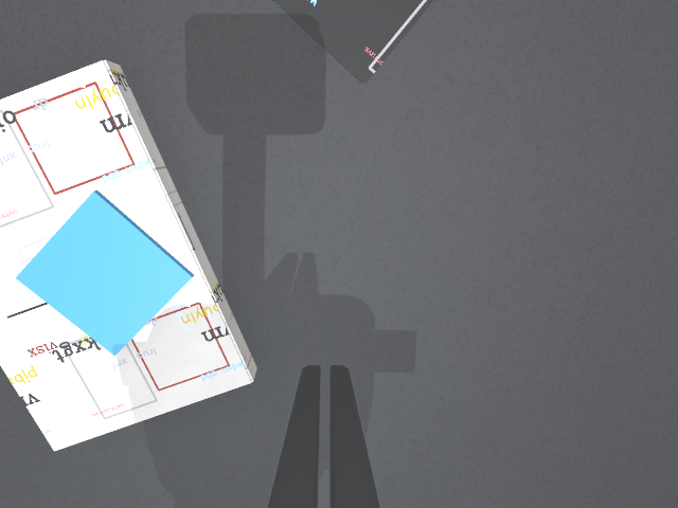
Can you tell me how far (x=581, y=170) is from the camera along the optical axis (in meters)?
0.24

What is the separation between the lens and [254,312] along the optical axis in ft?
0.84

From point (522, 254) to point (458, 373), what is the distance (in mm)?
81

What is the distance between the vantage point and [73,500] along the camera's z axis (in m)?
0.28

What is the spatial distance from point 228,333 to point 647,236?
0.796ft

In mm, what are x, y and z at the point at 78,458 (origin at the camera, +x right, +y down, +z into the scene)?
(-160, 126, 274)

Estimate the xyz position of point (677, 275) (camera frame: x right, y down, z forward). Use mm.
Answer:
(199, 13, 263)

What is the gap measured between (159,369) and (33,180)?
0.11m

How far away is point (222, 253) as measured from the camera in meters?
0.25

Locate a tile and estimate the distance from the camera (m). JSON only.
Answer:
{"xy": [105, 273], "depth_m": 0.225}

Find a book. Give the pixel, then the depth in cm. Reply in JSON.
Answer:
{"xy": [38, 196], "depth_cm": 21.7}

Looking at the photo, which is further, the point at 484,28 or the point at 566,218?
the point at 566,218

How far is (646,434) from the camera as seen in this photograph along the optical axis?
290mm

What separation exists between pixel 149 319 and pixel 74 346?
46 mm

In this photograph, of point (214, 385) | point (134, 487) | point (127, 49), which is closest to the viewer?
point (127, 49)

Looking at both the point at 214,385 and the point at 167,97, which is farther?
the point at 214,385

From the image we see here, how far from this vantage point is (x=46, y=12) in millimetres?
212

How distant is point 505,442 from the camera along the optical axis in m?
0.29

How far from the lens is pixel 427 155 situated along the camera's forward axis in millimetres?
238
